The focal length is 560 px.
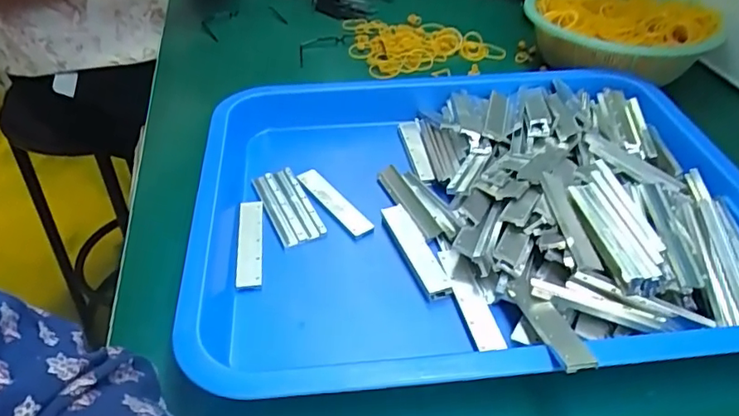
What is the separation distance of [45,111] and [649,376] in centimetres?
86.8

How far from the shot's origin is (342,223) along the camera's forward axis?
40.2 cm

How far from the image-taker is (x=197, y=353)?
286 millimetres

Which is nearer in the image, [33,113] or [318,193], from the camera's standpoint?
[318,193]

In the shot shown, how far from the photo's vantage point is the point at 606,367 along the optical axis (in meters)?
0.288

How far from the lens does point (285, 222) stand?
41.2 cm

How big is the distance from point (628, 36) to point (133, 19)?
2.073ft

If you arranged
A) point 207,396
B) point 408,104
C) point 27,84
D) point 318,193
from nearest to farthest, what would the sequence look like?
point 207,396 → point 318,193 → point 408,104 → point 27,84

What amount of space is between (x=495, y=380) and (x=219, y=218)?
0.744ft

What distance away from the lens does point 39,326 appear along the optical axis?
0.242m

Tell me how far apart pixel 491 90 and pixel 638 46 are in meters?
0.142

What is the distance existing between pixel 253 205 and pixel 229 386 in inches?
6.66

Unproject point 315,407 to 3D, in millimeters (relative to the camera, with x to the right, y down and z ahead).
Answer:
(-27, 100, 281)

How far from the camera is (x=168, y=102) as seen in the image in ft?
2.755

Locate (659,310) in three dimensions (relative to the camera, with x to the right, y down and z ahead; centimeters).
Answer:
(16.9, 6.0, 32.7)

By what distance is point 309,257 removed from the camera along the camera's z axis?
0.382 m

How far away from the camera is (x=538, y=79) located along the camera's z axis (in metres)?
0.512

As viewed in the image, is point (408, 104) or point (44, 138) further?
point (44, 138)

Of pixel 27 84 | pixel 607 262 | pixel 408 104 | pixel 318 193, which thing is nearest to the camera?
pixel 607 262

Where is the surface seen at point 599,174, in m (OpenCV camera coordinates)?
(0.154, -0.022, 0.375)

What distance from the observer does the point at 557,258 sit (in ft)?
1.156

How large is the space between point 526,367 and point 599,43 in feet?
1.196

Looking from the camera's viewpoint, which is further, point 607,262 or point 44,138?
point 44,138
